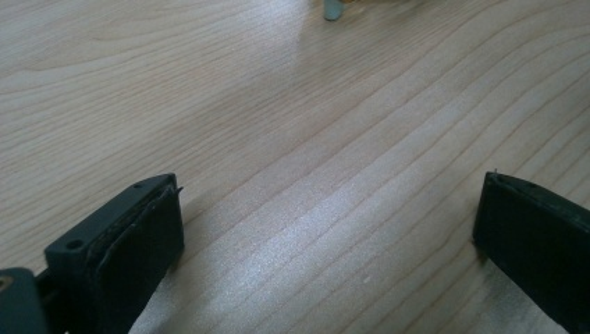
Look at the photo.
Is pixel (29, 105) more than 2 in from where the picture was taken?
=> yes
Looking at this photo, is pixel (312, 265) farther from the camera than pixel (182, 80)?
=> no
Give me the range from the camera to pixel (455, 176).
=> 4.5 in
Quick one: depth of pixel (494, 157)?
=> 4.6 in
Guess how far pixel (398, 98) is from the lens.
=> 5.0 in
